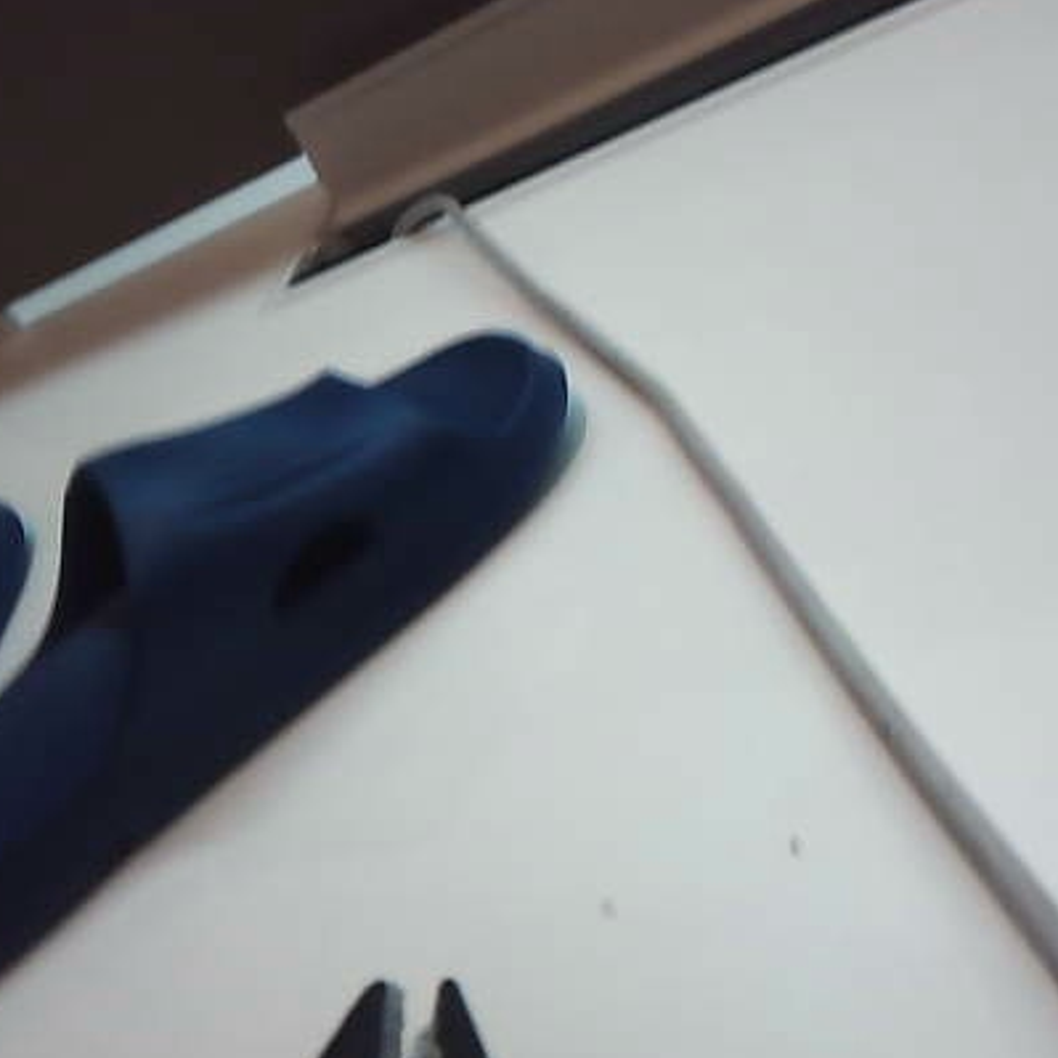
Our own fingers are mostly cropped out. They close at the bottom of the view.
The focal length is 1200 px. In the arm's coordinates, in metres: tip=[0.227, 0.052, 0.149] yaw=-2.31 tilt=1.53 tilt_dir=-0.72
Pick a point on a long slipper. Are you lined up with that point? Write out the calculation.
Long slipper: pixel (224, 677)
Going straight down, the gripper lands: below the image
Error right in the image ≈ -0.140 m
Error up in the image ≈ 0.204 m
Image right, in the arm's axes = (cos(yaw), sin(yaw)) = (cos(-2.31), sin(-2.31)) = (-0.674, -0.739)
Image up, in the arm's axes = (-sin(yaw), cos(yaw)) = (0.739, -0.674)
Move = error right * image right + error up * image up = -0.140 * (-0.674, -0.739) + 0.204 * (0.739, -0.674) = (0.245, -0.034) m
Target = tip + move = (0.227, 0.052) + (0.245, -0.034) = (0.472, 0.018) m
Length of the move = sqrt(0.245^2 + (-0.034)^2) = 0.247 m
Lined up (within 0.02 m)? 0.247 >= 0.02, so no
